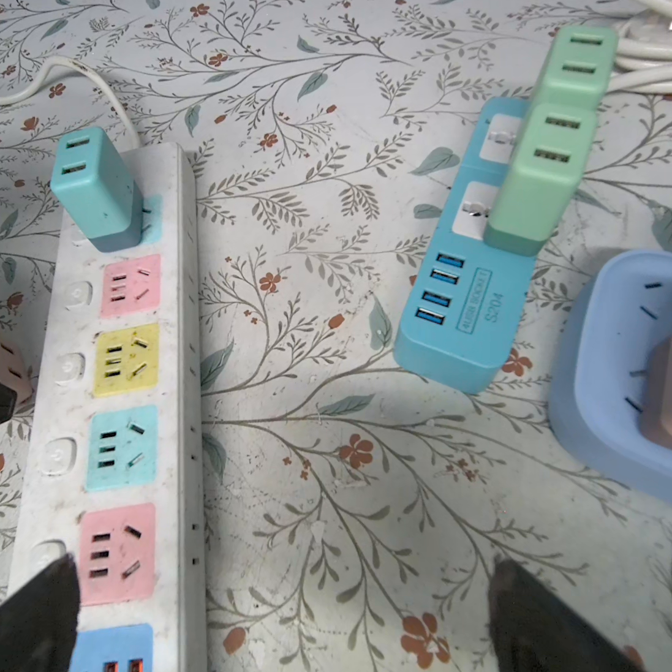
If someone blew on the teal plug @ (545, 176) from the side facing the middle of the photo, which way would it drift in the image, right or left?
Right

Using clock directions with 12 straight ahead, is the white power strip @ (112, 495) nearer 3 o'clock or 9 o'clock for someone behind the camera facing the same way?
9 o'clock

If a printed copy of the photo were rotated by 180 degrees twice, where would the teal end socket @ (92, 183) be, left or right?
Left

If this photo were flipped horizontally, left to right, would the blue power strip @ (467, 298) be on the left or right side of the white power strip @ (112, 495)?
Left

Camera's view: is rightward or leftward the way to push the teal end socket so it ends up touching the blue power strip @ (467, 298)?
Rightward

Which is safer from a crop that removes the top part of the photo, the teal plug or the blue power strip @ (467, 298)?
The blue power strip

